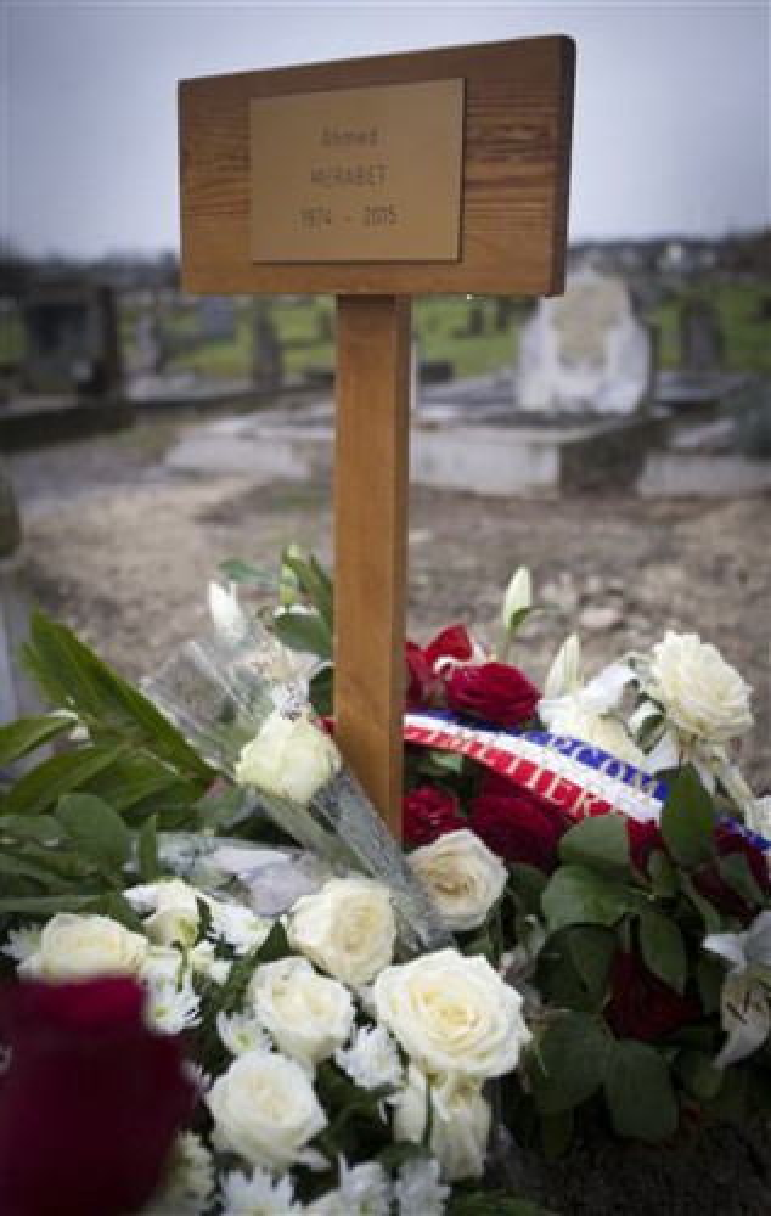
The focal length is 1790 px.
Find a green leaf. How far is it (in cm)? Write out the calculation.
Pixel: (103, 696)
Edge pixels: (30, 633), (210, 779)
Apparent span = sqrt((210 - 30)^2 + (779 - 633)^2) = 232 px
True span ≈ 20.2 cm
Distance from the camera = focal length * true span / apparent span = 1790 * 20.2 / 232 = 155.9 cm
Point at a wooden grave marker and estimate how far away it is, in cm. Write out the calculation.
Pixel: (378, 241)
Edge pixels: (385, 59), (385, 818)
Apparent span = 818 - 59 = 759 px
True span ≈ 53.2 cm
Distance from the camera = focal length * true span / apparent span = 1790 * 53.2 / 759 = 125.5 cm
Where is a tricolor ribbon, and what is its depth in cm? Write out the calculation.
Pixel: (550, 769)
Edge pixels: (404, 721), (769, 847)
Apparent span = sqrt((769 - 404)^2 + (847 - 721)^2) = 386 px
True span ≈ 30.0 cm
Distance from the camera = focal length * true span / apparent span = 1790 * 30.0 / 386 = 139.1 cm
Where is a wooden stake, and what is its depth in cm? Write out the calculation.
Pixel: (370, 545)
Edge pixels: (370, 297), (400, 837)
Apparent span = sqrt((400 - 370)^2 + (837 - 297)^2) = 541 px
True span ≈ 39.6 cm
Distance from the camera = focal length * true span / apparent span = 1790 * 39.6 / 541 = 131.0 cm
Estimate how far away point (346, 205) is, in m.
1.250
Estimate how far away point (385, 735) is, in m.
1.340
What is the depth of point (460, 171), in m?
1.204
